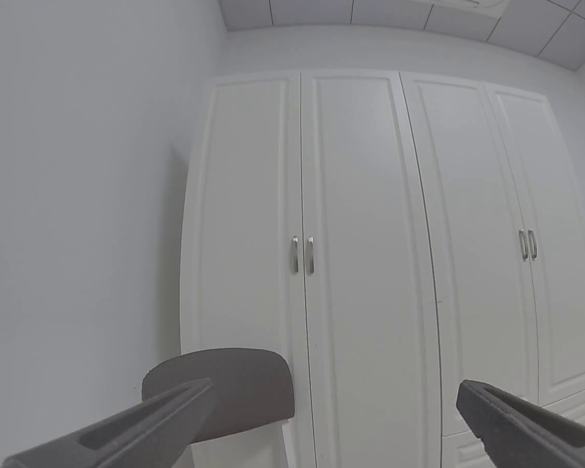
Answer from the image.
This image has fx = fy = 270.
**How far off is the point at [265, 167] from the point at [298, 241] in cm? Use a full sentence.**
The estimated distance from the point at [265, 167] to the point at [298, 241] is 27.5 cm.

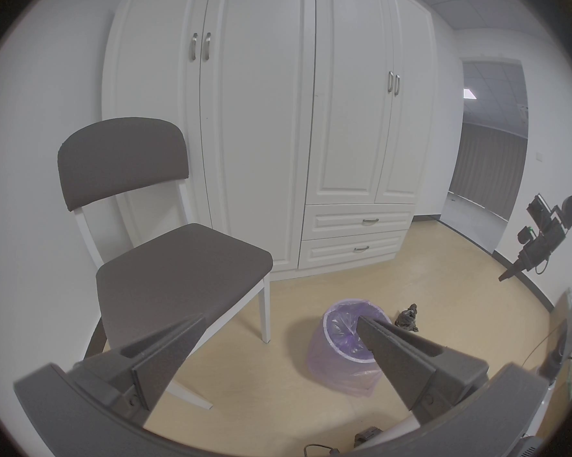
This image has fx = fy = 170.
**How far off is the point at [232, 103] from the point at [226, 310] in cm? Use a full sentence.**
The estimated distance from the point at [232, 103] to the point at [226, 310] is 61.1 cm.

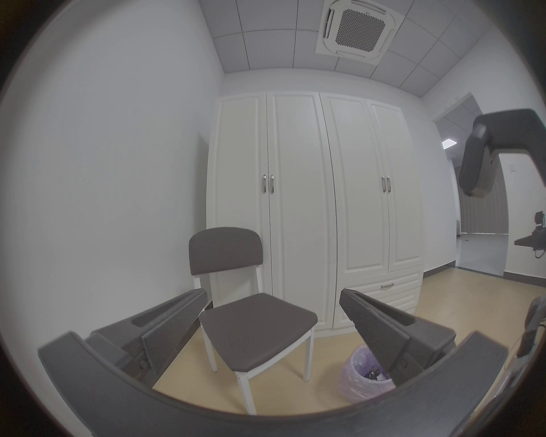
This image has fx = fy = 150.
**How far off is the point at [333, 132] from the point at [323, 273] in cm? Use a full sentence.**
The estimated distance from the point at [333, 132] to the point at [323, 273] is 91.1 cm.

